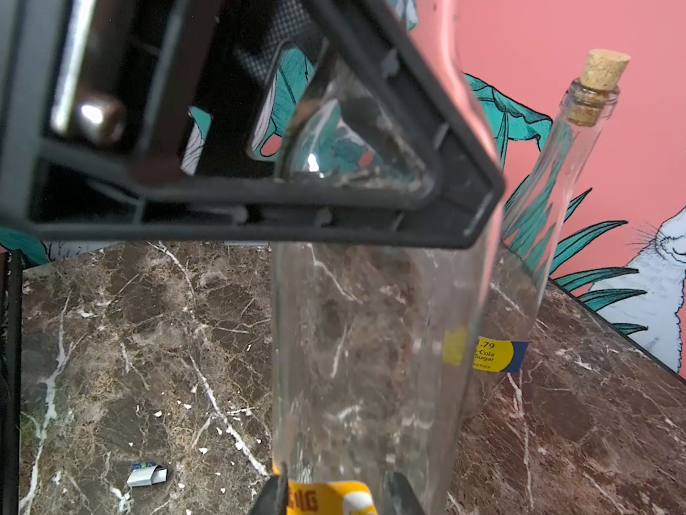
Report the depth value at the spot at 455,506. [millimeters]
Around 351 millimeters
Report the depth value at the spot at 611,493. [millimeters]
Around 369 millimeters
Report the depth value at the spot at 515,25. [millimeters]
Around 572 millimeters
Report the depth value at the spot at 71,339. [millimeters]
Around 460 millimeters
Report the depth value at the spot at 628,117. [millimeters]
Around 484 millimeters
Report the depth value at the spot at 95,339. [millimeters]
Around 462 millimeters
